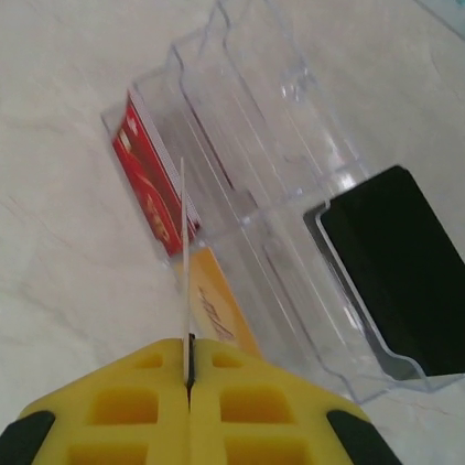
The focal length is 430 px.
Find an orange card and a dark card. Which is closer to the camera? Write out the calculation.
Orange card: at (220, 311), depth ≈ 23.2 cm
Dark card: at (413, 278), depth ≈ 17.9 cm
Compare the depths: 17.9 < 23.2
Answer: dark card
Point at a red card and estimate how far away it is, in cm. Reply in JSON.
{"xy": [149, 184], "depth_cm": 25.6}
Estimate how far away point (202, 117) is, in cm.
29.6
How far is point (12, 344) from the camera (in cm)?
26.9
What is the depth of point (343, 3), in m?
0.316
